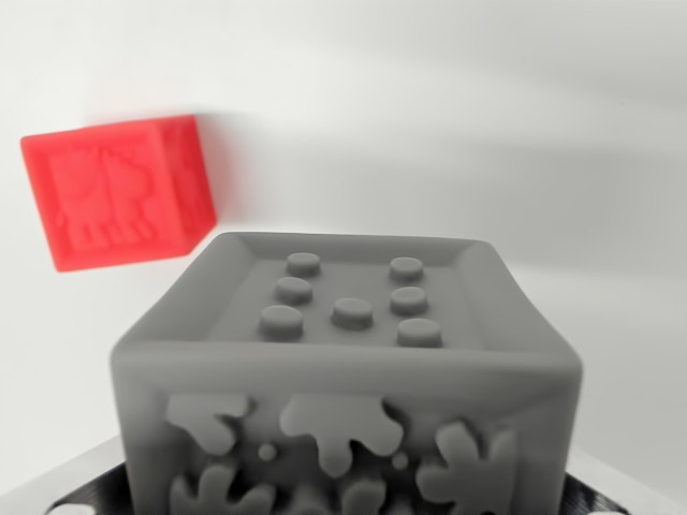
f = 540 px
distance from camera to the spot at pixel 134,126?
20.9 cm.
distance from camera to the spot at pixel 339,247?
10.6 cm.
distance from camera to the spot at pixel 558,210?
26.8 cm.
